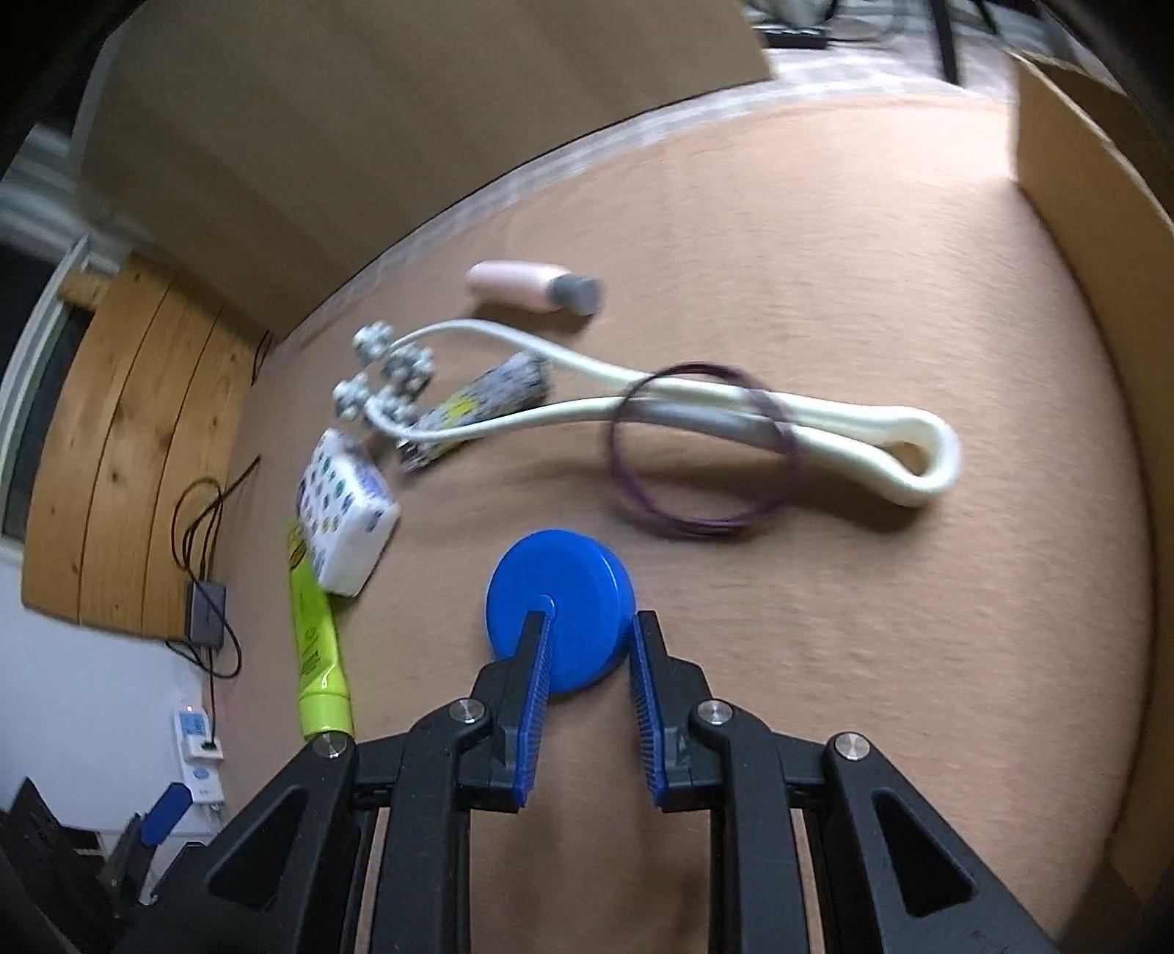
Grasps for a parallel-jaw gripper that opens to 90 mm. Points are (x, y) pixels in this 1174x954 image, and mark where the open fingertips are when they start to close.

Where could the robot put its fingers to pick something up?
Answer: [[555, 478], [605, 342]]

